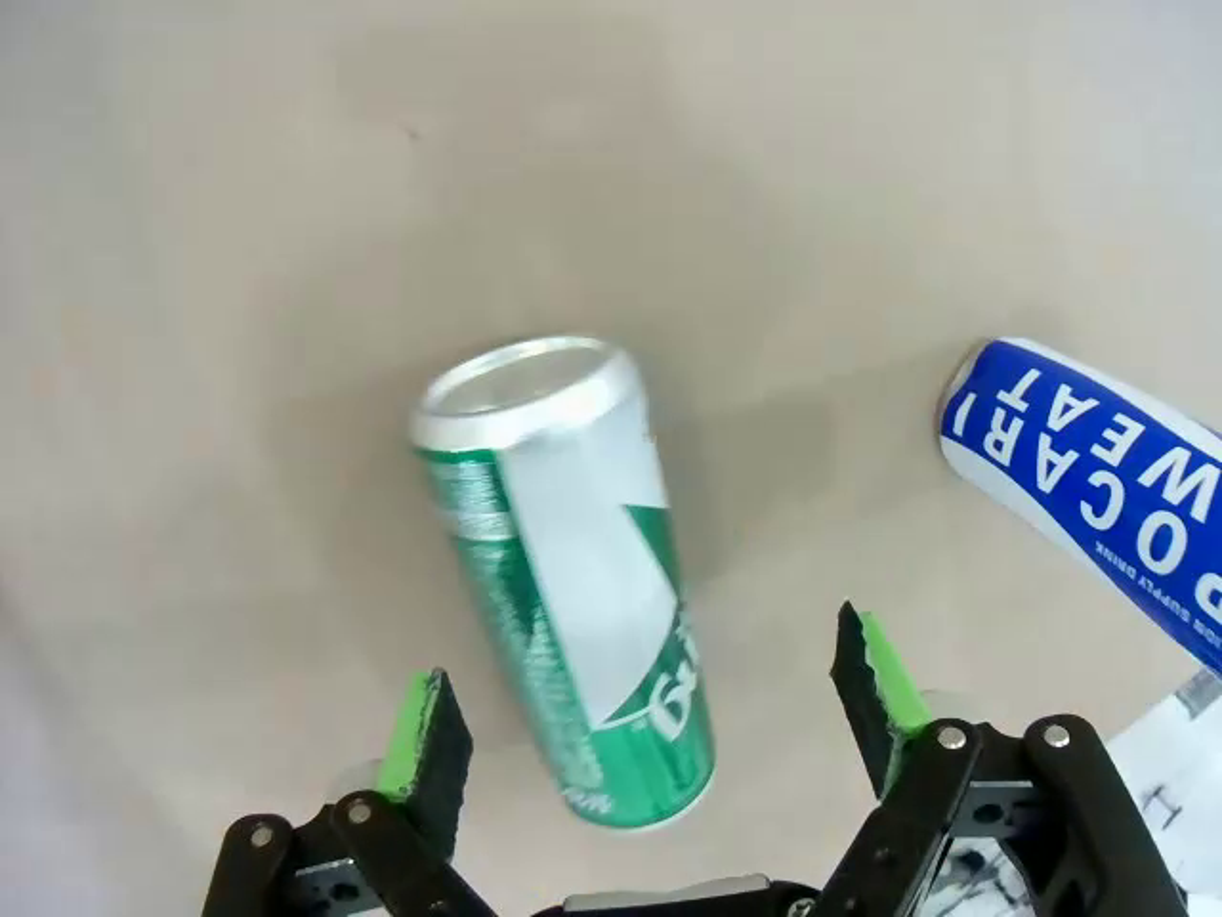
1. Edge to edge, how wide is the green can at (575, 575)?
about 4.5 cm
